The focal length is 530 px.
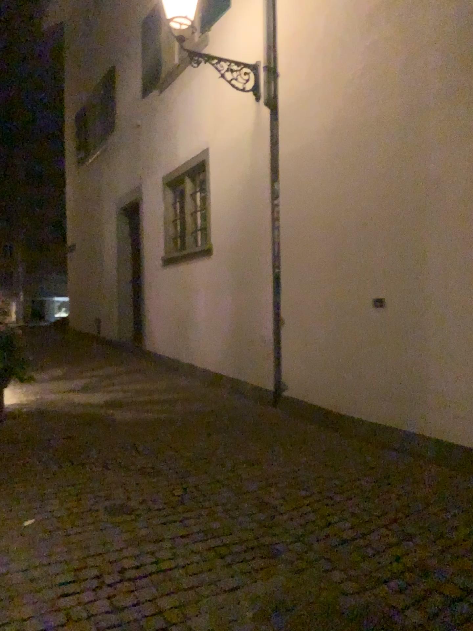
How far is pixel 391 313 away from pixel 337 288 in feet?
2.24

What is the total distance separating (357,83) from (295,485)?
344 cm

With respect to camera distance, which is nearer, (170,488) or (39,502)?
(39,502)

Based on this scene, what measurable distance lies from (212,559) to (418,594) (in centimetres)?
101

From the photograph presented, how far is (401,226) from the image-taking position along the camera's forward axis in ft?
14.1

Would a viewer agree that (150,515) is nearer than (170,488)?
Yes

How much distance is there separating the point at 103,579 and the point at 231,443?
7.05 feet

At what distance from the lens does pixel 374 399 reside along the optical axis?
4582mm

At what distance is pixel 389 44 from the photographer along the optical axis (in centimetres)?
436

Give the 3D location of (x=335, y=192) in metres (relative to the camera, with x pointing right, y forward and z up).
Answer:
(0.93, 4.95, 1.09)

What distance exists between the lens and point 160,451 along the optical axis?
14.5 feet

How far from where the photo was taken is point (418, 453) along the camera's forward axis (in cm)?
407

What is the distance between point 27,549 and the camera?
274 cm

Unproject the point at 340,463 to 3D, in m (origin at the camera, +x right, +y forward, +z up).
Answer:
(0.79, 4.02, -1.17)

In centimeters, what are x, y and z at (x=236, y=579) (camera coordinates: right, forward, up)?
(0, 254, -130)

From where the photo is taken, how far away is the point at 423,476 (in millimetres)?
3695

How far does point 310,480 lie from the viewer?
3738mm

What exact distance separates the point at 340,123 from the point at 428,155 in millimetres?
1122

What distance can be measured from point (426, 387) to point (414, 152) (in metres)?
1.84

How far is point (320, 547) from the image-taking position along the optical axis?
2.87 m
